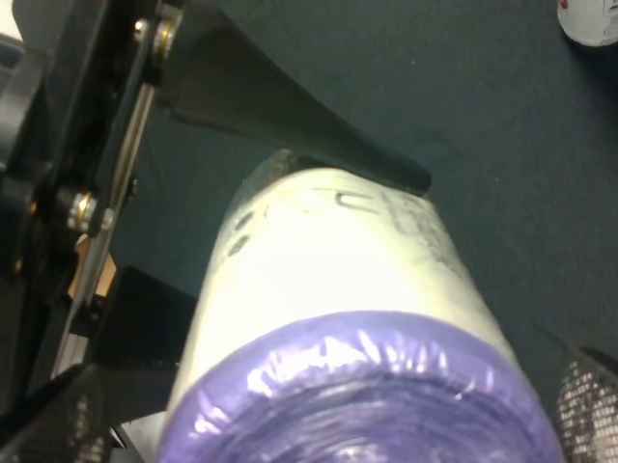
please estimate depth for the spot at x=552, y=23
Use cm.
40.2 cm
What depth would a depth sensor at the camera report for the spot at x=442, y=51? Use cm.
42.9 cm
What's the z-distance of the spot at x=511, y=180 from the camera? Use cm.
39.6 cm
